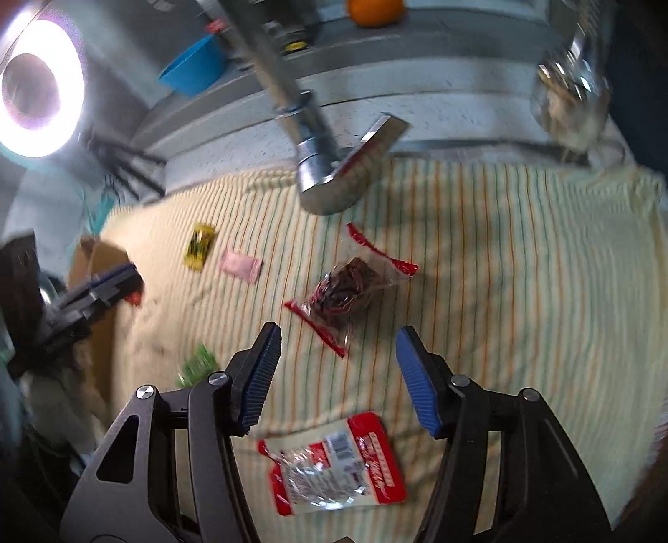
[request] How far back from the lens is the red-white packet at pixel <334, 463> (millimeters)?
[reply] about 140 mm
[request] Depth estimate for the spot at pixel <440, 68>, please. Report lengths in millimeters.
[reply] about 226 mm
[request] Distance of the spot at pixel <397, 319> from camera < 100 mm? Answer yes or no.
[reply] no
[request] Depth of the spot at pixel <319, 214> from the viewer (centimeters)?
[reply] about 20.0 cm
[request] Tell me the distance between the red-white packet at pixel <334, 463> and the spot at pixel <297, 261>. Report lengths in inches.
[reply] about 6.2 in
